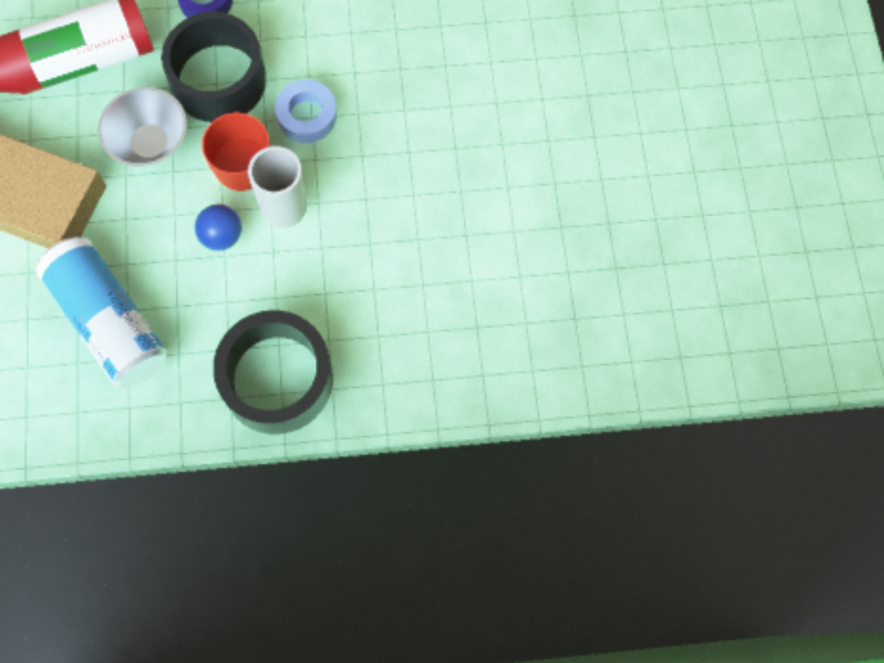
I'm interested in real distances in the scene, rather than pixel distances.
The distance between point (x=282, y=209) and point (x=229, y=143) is 4.4 inches.
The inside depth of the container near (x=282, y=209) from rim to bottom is 2.9 inches.
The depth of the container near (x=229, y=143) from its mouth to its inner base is 1.7 inches.
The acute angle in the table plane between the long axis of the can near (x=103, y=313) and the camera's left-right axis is 53 deg.
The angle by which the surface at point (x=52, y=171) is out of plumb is 90 deg.
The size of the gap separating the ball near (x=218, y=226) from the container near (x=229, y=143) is 0.9 inches.
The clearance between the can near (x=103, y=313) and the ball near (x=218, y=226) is 3.1 inches.
